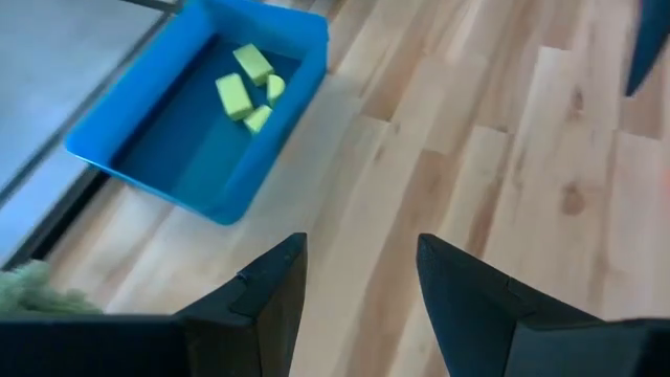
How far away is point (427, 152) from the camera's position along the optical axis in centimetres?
36.5

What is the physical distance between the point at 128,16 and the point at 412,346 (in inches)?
97.74

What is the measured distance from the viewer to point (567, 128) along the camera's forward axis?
14.17 inches

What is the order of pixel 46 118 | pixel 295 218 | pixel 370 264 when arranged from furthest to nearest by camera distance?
1. pixel 46 118
2. pixel 295 218
3. pixel 370 264

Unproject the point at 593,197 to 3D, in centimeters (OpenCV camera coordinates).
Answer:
(24.7, 0.5, 32.4)

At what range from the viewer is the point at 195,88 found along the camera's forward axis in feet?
1.437

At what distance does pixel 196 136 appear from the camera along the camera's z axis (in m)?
0.404

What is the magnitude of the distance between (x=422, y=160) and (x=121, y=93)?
13.34 inches

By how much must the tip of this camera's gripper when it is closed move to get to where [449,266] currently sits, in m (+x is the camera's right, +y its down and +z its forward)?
(0.017, -0.001, -0.027)

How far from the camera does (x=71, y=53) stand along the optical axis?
1920 millimetres

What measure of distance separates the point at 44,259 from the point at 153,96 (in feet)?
0.700

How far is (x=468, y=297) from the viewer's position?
7.4cm

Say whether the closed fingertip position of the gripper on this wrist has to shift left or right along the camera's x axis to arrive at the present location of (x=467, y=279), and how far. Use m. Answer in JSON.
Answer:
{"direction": "right", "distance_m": 0.019}

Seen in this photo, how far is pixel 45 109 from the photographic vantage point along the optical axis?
1.746 metres

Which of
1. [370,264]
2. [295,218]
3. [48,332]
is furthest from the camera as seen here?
[295,218]

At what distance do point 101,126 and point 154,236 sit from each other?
0.134 metres

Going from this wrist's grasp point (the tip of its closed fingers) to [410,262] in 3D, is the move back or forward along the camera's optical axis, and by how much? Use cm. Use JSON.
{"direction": "forward", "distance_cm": 20.8}

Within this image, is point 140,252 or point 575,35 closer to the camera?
point 140,252

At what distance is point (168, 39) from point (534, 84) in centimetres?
43.6

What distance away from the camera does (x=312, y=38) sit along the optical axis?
0.404 m

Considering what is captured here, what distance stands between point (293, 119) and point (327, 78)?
8.3 cm

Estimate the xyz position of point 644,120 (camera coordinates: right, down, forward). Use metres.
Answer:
(0.324, -0.075, 0.354)

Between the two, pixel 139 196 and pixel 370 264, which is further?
pixel 139 196

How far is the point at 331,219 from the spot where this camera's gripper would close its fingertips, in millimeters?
235

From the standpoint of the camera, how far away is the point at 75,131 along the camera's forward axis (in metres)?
0.340

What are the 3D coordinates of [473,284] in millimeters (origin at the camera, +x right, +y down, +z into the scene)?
(29, 20, 72)
